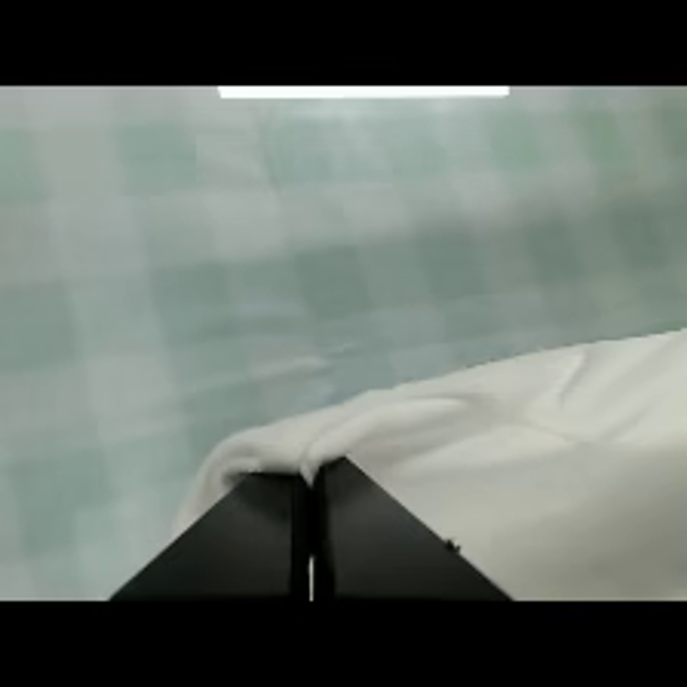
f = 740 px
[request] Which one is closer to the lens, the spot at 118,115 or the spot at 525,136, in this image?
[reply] The spot at 118,115
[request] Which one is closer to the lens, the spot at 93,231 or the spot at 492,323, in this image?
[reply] The spot at 93,231
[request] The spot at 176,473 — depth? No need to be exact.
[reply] Approximately 327 mm
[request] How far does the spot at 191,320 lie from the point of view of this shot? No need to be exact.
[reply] Approximately 350 mm
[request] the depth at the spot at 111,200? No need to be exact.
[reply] Approximately 352 mm
